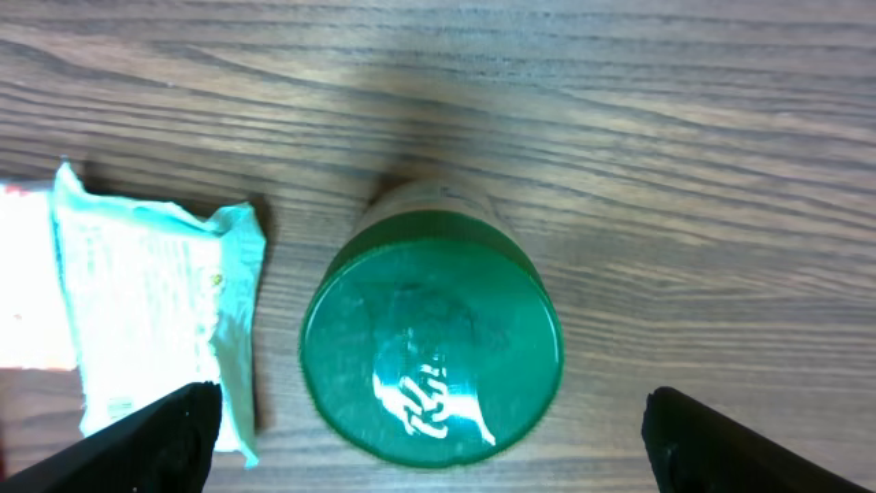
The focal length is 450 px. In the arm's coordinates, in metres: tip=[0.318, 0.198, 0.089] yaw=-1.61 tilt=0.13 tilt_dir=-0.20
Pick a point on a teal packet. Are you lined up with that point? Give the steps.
Teal packet: pixel (159, 266)
Where the gripper would land: (432, 366)
Error right in the picture ≈ -0.100 m
Error up in the picture ≈ 0.004 m
Picture right, in the arm's axes = (cos(yaw), sin(yaw)) = (cos(-1.61), sin(-1.61)) = (-0.039, -0.999)
Picture up, in the arm's axes = (-sin(yaw), cos(yaw)) = (0.999, -0.039)
Move = error right · picture right + error up · picture up = -0.100 · (-0.039, -0.999) + 0.004 · (0.999, -0.039) = (0.008, 0.100) m
Goal = tip + move = (0.318, 0.198) + (0.008, 0.100) = (0.326, 0.298) m
Distance to move = √(0.008² + 0.100²) = 0.100 m
Lined up (within 0.02 m)? 0.100 ≥ 0.02, so no
